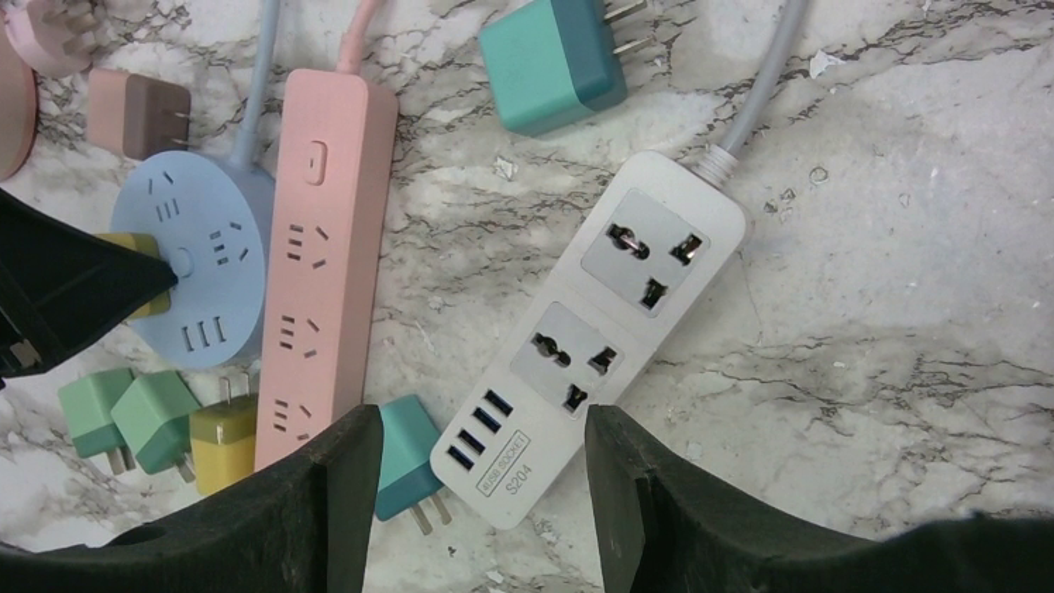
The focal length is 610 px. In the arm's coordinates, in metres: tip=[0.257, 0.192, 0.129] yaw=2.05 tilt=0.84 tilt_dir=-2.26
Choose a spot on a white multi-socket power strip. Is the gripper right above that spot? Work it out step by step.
White multi-socket power strip: pixel (588, 331)
Going straight down, the gripper lands at: (586, 363)
Error right in the image ≈ 0.001 m
Error up in the image ≈ 0.012 m
Image right, in the arm's axes = (cos(yaw), sin(yaw)) = (cos(2.05), sin(2.05)) = (-0.461, 0.887)
Image up, in the arm's axes = (-sin(yaw), cos(yaw)) = (-0.887, -0.461)
Move = error right × image right + error up × image up = 0.001 × (-0.461, 0.887) + 0.012 × (-0.887, -0.461) = (-0.011, -0.005) m
Target = tip + move = (0.257, 0.192) + (-0.011, -0.005) = (0.246, 0.187) m
Length of the move = √((-0.011)² + (-0.005)²) = 0.012 m
Lined up (within 0.02 m)? 0.012 < 0.02, so yes
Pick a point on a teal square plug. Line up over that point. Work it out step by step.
Teal square plug: pixel (553, 57)
Going straight down, the gripper lands at: (586, 363)
Error right in the image ≈ -0.012 m
Error up in the image ≈ 0.111 m
Image right, in the arm's axes = (cos(yaw), sin(yaw)) = (cos(2.05), sin(2.05)) = (-0.461, 0.887)
Image up, in the arm's axes = (-sin(yaw), cos(yaw)) = (-0.887, -0.461)
Move = error right × image right + error up × image up = -0.012 × (-0.461, 0.887) + 0.111 × (-0.887, -0.461) = (-0.093, -0.062) m
Target = tip + move = (0.257, 0.192) + (-0.093, -0.062) = (0.164, 0.130) m
Length of the move = √((-0.093)² + (-0.062)²) = 0.112 m
Already lined up (within 0.02 m)? 0.112 ≥ 0.02, so no
